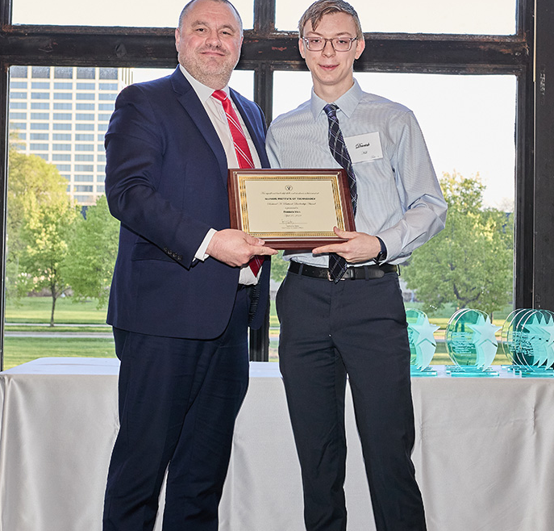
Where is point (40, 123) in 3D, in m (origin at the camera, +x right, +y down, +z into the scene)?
(-1.12, -0.67, 3.08)

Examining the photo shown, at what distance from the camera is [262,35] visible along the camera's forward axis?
303cm

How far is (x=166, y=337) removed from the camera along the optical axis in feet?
6.44

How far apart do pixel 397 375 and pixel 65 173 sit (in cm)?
196

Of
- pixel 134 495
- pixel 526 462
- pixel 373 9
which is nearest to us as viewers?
pixel 134 495

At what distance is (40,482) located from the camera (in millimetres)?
2335

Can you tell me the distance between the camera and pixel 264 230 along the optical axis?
188 centimetres

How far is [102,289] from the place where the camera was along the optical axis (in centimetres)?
310

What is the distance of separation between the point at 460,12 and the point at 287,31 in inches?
33.3

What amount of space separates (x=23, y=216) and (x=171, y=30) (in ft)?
3.67

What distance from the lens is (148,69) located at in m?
3.07

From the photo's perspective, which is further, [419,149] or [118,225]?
[118,225]

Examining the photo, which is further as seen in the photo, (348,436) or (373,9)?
(373,9)

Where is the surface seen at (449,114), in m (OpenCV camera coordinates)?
(0.83, -0.72, 3.10)

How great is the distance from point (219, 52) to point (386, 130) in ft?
1.95

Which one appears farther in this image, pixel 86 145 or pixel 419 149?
pixel 86 145

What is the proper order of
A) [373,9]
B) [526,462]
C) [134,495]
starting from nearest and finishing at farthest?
[134,495] → [526,462] → [373,9]

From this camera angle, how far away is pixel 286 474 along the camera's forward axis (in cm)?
236

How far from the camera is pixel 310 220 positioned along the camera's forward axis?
1.89 meters

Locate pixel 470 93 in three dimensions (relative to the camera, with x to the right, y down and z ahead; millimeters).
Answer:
(930, -827, 3098)

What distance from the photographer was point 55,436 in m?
2.35

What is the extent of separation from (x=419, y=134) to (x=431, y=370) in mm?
949

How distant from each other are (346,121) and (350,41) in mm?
235
